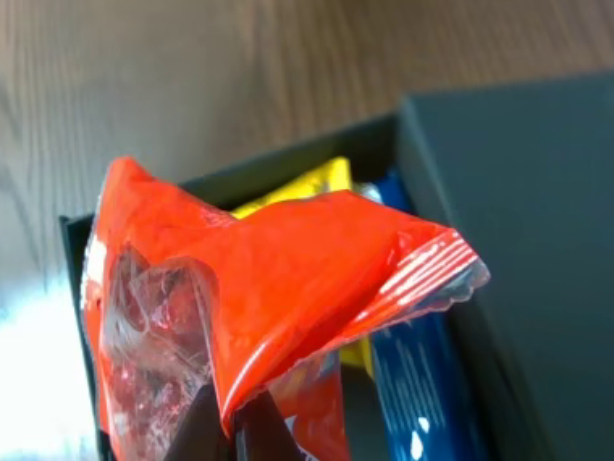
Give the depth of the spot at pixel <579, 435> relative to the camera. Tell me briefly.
In this image, the depth of the spot at pixel <579, 435> is roughly 8.9 in.
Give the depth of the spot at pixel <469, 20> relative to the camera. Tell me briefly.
In this image, the depth of the spot at pixel <469, 20> is roughly 13.8 in.
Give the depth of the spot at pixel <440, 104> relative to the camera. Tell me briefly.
In this image, the depth of the spot at pixel <440, 104> is roughly 10.3 in.
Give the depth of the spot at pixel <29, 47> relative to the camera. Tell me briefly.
In this image, the depth of the spot at pixel <29, 47> is roughly 15.0 in.
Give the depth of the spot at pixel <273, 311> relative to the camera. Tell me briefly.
In this image, the depth of the spot at pixel <273, 311> is roughly 3.6 in.
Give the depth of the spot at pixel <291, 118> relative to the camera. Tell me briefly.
In this image, the depth of the spot at pixel <291, 118> is roughly 13.6 in.
